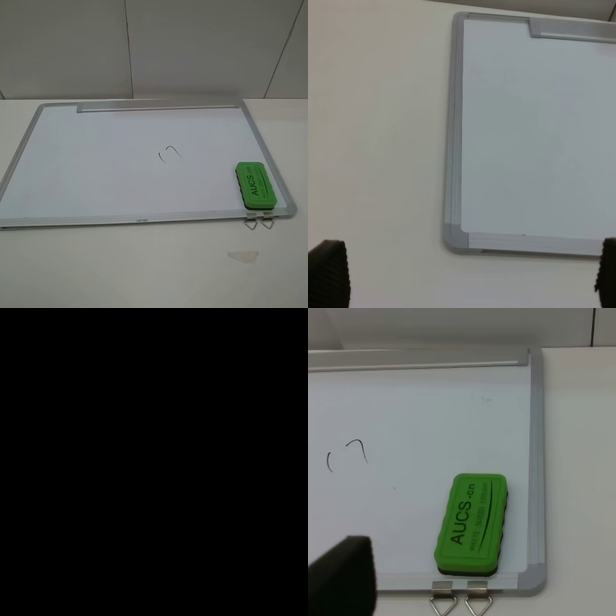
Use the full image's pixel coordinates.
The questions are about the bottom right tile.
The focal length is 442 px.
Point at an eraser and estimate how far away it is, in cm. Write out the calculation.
Pixel: (472, 523)
Edges: (443, 520), (502, 528)
Span in pixels = √((502 − 443)² + (528 − 520)²) = 60 px
True span ≈ 5.9 cm
Distance from the camera = focal length × true span ÷ span in pixels = 442 × 5.9 ÷ 60 = 43.5 cm
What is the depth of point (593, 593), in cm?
39.8
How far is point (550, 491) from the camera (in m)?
0.478
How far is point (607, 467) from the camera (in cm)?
49.8
